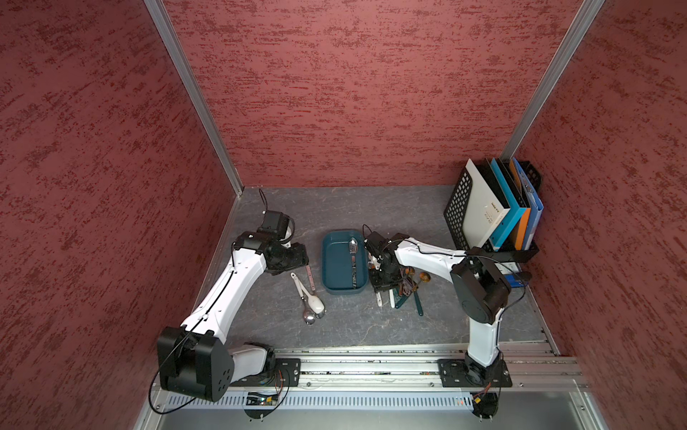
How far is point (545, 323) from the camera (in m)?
0.901
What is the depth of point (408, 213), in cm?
113.9
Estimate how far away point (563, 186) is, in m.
0.827
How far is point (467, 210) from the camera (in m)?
0.946
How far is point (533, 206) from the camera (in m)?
0.778
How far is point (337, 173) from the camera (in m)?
1.191
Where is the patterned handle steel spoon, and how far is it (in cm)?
(353, 245), 100.5 cm
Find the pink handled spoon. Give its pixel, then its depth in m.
(309, 316), 0.863 m
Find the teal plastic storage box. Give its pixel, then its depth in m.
(336, 266), 0.964 m
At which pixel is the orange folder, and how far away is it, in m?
(517, 235), 0.872 m
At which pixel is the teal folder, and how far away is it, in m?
(515, 213), 0.778 m
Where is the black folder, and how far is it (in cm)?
(484, 163), 88.9 cm
